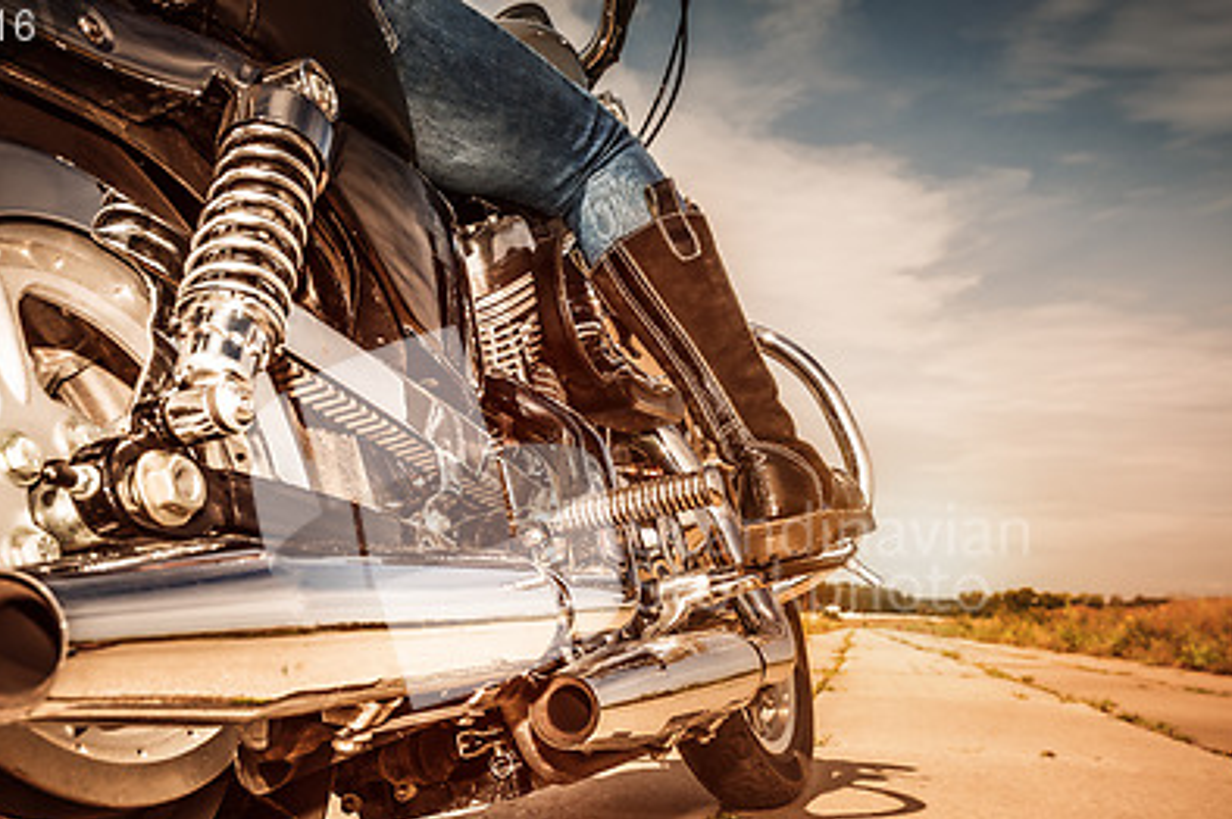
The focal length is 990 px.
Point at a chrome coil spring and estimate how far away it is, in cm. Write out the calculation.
Pixel: (251, 229)
Edges: (198, 332), (282, 126)
Span in pixels = sqrt((282 - 198)^2 + (332 - 126)^2) = 222 px
Actual span ≈ 17.9 cm
Distance from the camera = focal length * actual span / span in pixels = 990 * 17.9 / 222 = 79.8 cm
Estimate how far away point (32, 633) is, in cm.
53.7
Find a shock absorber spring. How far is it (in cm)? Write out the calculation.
Pixel: (248, 248)
Edges: (195, 439), (301, 64)
Span in pixels = sqrt((301 - 195)^2 + (439 - 64)^2) = 390 px
Actual span ≈ 30.9 cm
Distance from the camera = focal length * actual span / span in pixels = 990 * 30.9 / 390 = 78.4 cm
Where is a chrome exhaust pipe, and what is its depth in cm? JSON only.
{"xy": [242, 636], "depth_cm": 63.5}
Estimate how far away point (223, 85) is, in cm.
80.6
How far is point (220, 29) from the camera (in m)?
0.824
